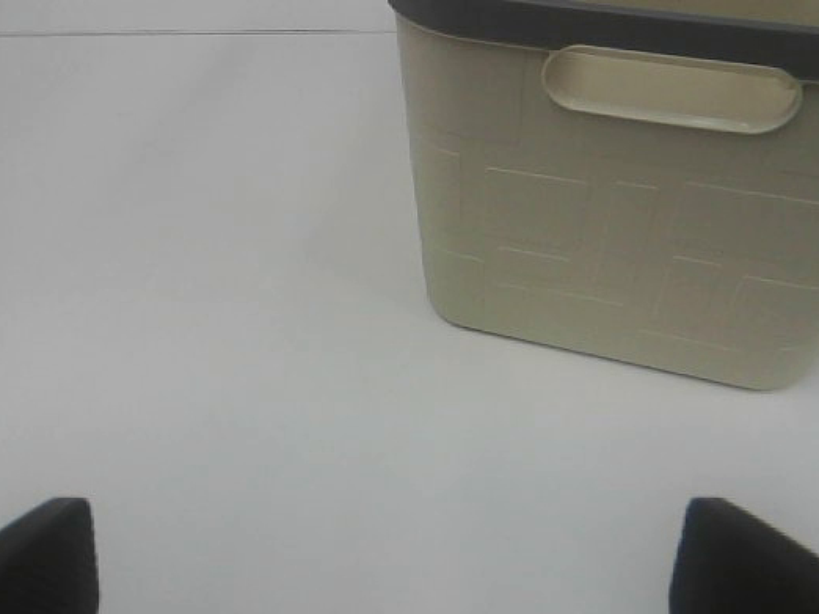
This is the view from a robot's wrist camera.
Horizontal and vertical move so the jaws point at the beige basket near (658,208)?
1) 124 mm to the right; 7 mm up 2) 124 mm to the left; 7 mm up
Answer: 1
After going 100 mm forward, am I still short of the beige basket near (658,208)?
1) No 2) Yes
Answer: 2
